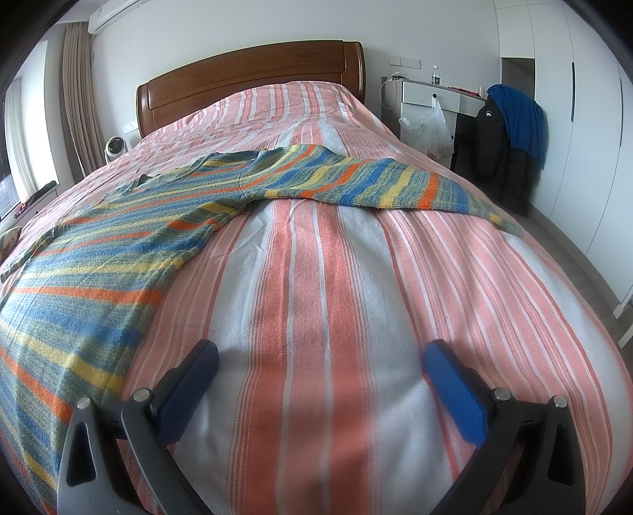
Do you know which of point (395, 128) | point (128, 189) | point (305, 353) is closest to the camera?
point (305, 353)

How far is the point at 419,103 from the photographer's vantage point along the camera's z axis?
112.5cm

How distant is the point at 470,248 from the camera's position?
0.13m

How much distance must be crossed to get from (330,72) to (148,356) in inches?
73.61

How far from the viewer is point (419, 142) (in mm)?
1243

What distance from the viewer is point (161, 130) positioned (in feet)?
4.23

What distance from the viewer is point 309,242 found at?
0.501 feet

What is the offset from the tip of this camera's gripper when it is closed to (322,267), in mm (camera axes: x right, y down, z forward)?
(-1, -39, 5)

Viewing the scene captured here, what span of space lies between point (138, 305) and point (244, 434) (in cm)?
9.3

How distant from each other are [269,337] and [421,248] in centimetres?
9.8

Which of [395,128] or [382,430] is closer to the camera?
[382,430]

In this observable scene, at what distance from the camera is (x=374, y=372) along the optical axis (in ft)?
0.28

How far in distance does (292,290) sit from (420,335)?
0.219ft

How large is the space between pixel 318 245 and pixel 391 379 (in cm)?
9.2

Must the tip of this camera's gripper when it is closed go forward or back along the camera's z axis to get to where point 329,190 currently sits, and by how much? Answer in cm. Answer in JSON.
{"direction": "forward", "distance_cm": 6.6}

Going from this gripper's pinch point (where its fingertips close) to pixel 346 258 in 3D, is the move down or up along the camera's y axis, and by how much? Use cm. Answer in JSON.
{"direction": "up", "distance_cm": 4.4}

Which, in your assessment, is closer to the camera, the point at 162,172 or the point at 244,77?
the point at 162,172

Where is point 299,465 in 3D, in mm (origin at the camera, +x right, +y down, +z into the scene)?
(-7, 64, 61)

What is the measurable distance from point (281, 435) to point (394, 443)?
3.9 centimetres

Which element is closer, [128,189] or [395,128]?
[128,189]

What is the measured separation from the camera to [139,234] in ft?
0.58

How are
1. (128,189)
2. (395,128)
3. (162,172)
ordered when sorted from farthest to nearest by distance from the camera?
(395,128) → (162,172) → (128,189)

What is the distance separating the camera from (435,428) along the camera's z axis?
6.5 centimetres

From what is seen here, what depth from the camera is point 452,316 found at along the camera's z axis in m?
0.10

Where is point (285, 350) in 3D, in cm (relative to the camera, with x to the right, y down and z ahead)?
(-1.5, 3.3, 9.8)

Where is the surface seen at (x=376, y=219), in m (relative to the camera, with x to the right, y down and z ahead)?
(0.038, -0.037, 0.165)

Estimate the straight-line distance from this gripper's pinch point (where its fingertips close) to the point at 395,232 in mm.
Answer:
80
